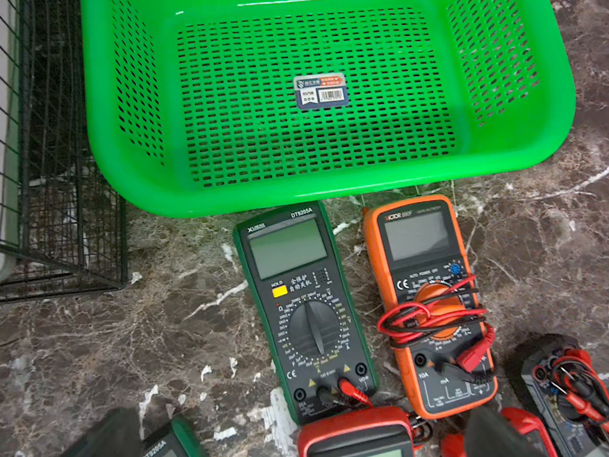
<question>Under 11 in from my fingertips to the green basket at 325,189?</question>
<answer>yes</answer>
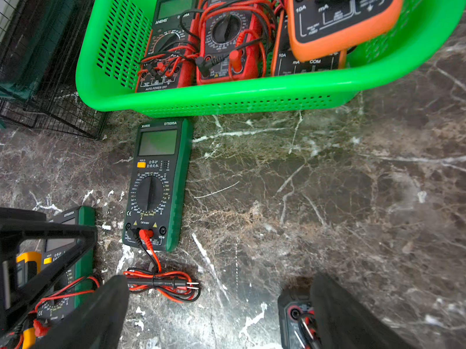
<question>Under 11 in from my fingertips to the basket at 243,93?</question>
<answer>yes</answer>
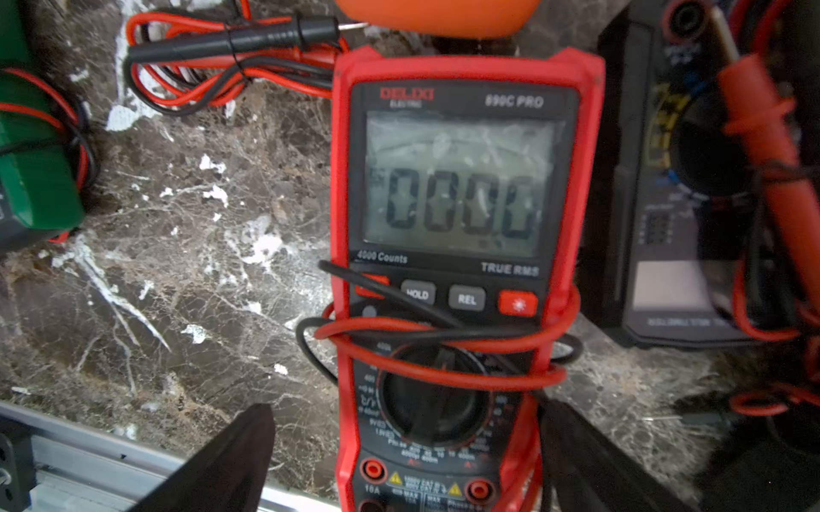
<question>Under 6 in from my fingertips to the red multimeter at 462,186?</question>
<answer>yes</answer>
